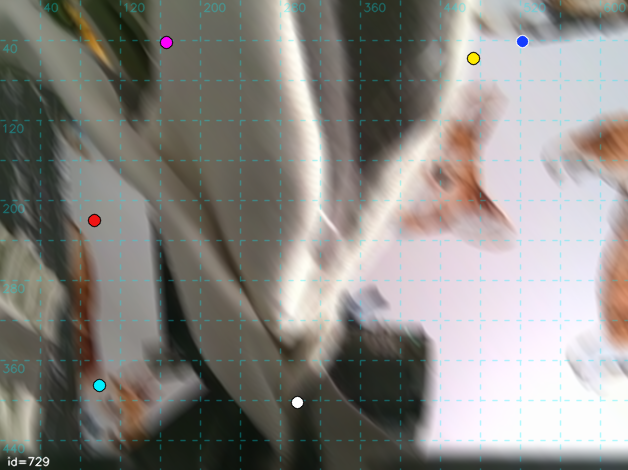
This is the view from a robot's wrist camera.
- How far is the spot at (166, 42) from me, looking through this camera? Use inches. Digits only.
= 3.3
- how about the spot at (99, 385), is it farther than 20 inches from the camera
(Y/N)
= Y
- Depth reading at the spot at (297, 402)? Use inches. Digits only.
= 4.2
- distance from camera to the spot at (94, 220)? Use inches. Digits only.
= 33.8
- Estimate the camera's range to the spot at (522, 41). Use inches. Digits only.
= 31.0
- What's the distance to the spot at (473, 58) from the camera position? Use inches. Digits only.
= 31.2
